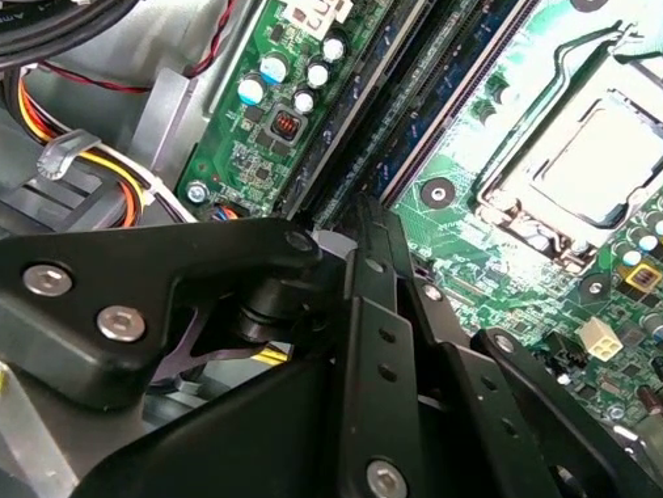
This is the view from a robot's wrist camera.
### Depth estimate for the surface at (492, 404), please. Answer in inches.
Its depth is about 3.4 in.

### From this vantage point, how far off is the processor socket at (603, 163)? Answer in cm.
I'd say 17.2 cm.

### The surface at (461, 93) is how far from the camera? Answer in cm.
16.2 cm, roughly.

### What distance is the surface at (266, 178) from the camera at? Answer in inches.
It's 7.3 in away.

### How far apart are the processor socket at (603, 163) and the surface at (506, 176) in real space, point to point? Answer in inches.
Roughly 1.2 in.

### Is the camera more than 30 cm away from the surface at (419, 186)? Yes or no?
no

